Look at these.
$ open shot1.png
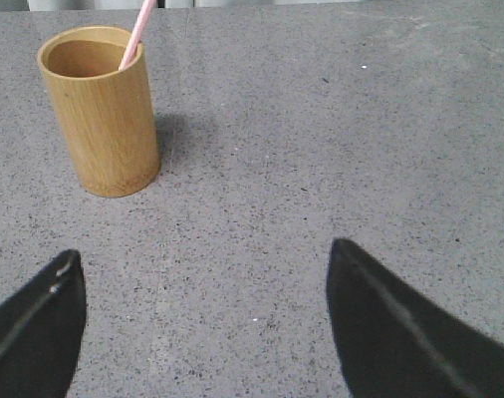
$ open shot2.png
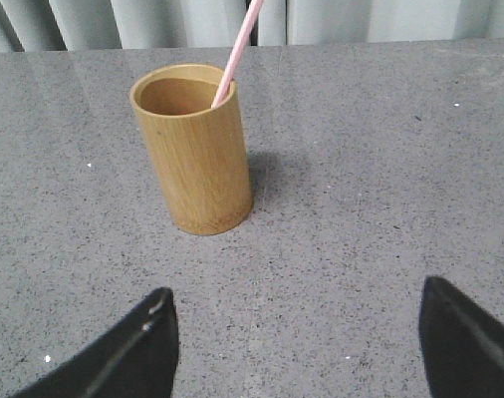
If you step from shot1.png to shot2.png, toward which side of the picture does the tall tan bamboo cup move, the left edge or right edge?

right edge

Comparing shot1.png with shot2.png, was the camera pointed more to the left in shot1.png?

no

